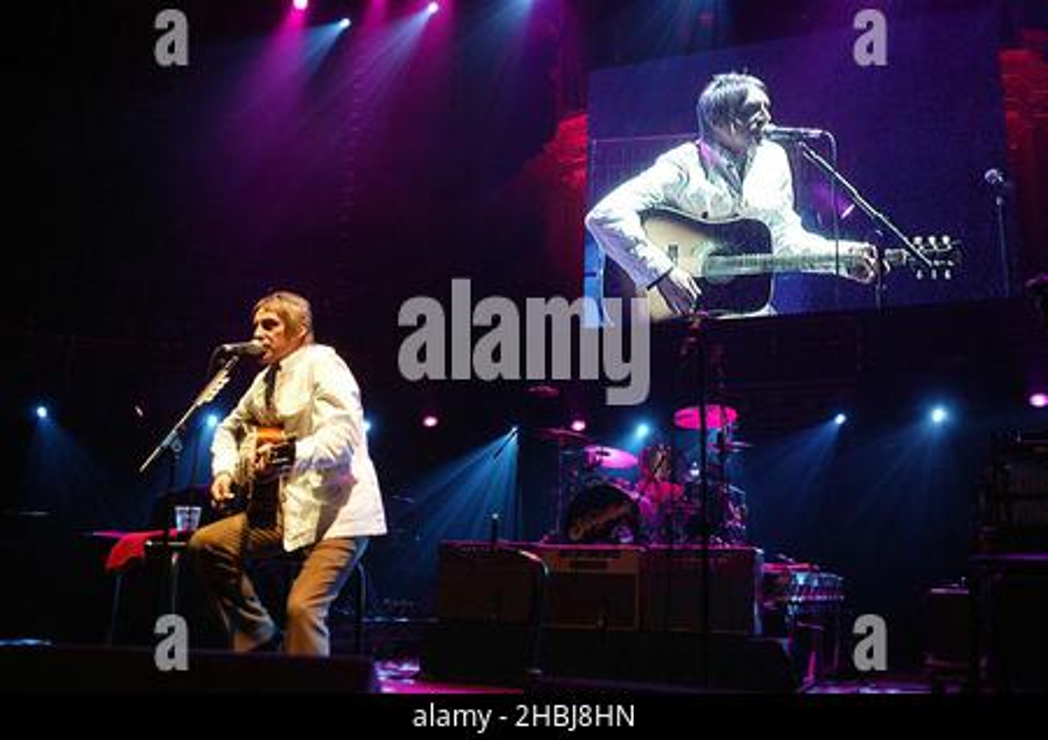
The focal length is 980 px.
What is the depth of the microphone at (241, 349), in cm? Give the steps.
Opposite edges: (218, 348), (263, 348)
Real span across the line of sight ≈ 22.1 cm
Span in the image = 263 - 218 = 45 px
Distance from the camera = focal length · real span / span in the image = 980 · 22.1 / 45 = 481.3 cm
